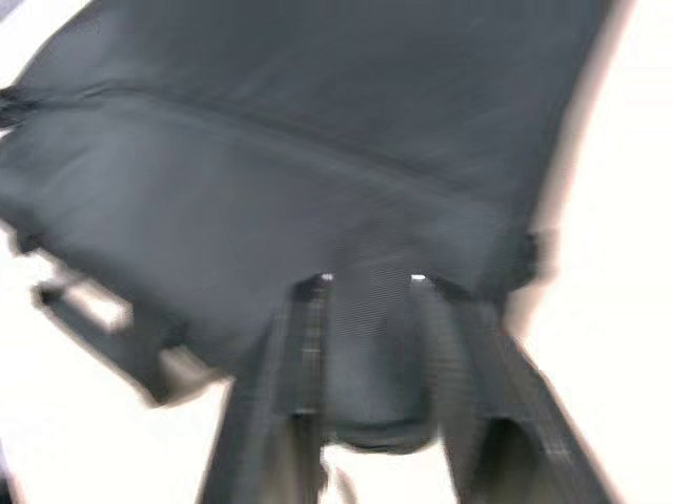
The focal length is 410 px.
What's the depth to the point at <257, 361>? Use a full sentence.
The distance between the lens and the point at <257, 361> is 6.9 centimeters.
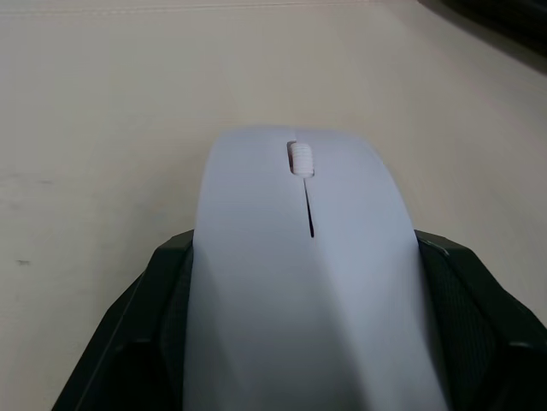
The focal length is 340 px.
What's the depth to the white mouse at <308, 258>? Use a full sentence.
The distance between the lens and the white mouse at <308, 258> is 7.8 centimeters.
